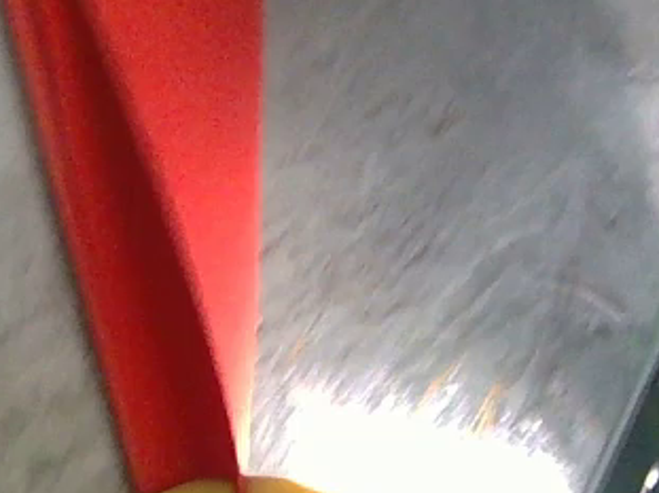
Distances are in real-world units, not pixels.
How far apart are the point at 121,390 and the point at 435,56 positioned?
7.8 centimetres

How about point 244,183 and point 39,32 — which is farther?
point 244,183

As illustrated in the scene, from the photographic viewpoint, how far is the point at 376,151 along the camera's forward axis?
0.123 meters

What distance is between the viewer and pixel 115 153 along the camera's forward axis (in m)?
0.077

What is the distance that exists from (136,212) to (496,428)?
0.127 metres

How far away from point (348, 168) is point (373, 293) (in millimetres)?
22

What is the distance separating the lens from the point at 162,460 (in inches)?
3.48

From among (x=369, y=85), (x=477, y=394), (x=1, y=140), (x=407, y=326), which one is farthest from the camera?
(x=477, y=394)

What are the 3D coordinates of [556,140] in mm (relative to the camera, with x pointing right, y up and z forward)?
(49, 23, 189)

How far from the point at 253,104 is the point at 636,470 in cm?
24.7

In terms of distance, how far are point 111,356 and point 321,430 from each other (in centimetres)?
4.8

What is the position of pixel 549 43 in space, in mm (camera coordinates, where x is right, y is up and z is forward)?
(45, 42, 177)

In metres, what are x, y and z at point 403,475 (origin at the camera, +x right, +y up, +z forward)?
(0.012, -0.040, 0.149)

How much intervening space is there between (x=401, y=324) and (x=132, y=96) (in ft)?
0.244

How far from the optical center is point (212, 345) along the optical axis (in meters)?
0.091

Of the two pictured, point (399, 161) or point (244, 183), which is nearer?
point (244, 183)

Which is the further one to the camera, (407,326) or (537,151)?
(537,151)

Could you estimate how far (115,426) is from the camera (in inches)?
3.36

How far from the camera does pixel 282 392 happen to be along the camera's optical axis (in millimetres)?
112

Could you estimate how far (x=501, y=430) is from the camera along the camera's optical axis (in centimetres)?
18.9

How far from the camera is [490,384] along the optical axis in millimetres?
179

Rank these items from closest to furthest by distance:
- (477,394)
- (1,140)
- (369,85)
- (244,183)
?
(1,140)
(244,183)
(369,85)
(477,394)

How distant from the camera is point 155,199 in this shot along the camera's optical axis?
0.267 feet
